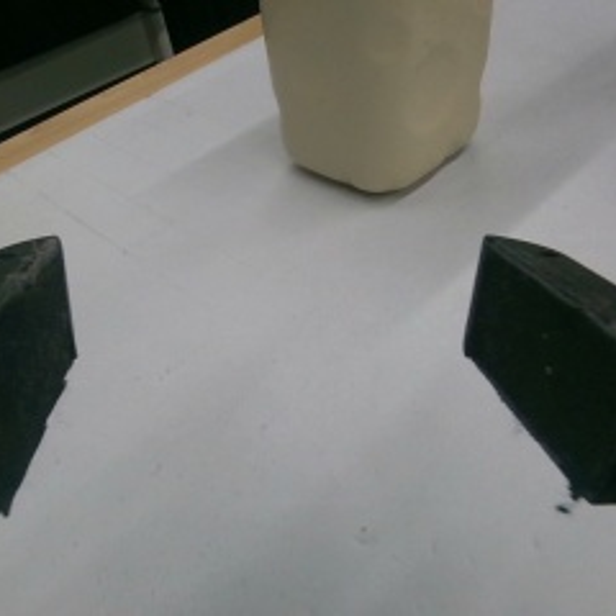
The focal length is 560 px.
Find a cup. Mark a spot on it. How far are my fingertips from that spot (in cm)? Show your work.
Where the fingertips would meet: pixel (266, 284), depth ~ 10.8 cm
Cup: pixel (378, 88), depth ~ 22.7 cm
Forward = object depth - fingertip depth = 22.7 - 10.8 = 11.9 cm
Right of the fingertips ~ 5.1 cm
Down from the fingertips ~ -8.5 cm
Straight-line distance = sqrt(forward**2 + right**2 + down**2) = sqrt(11.9**2 + 5.1**2 + (-8.5)**2) = 15.5 cm
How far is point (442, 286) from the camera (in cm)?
22.1
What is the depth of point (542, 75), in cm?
32.9
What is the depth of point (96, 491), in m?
0.183
